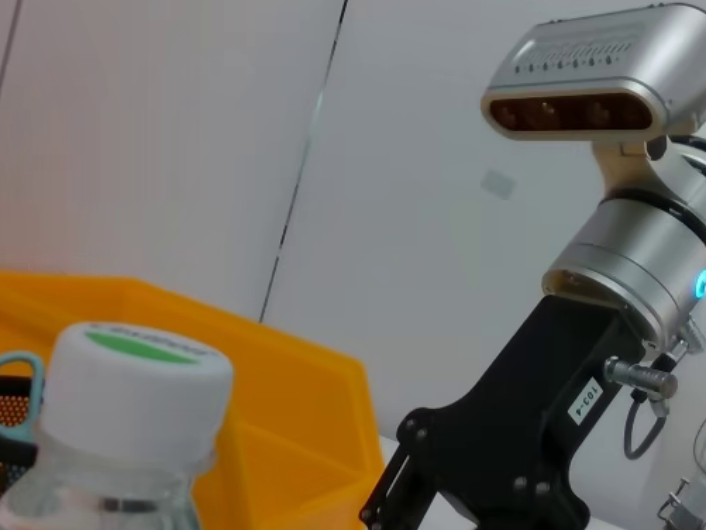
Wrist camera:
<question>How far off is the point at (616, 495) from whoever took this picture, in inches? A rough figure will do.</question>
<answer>31</answer>
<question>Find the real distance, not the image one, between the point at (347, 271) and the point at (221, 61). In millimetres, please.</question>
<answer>263</answer>
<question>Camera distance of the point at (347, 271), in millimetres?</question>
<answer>838</answer>
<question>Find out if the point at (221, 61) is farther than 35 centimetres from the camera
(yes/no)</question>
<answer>yes</answer>
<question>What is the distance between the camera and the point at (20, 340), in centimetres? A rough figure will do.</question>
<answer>43</answer>
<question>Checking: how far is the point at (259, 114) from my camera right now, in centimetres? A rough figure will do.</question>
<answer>73</answer>
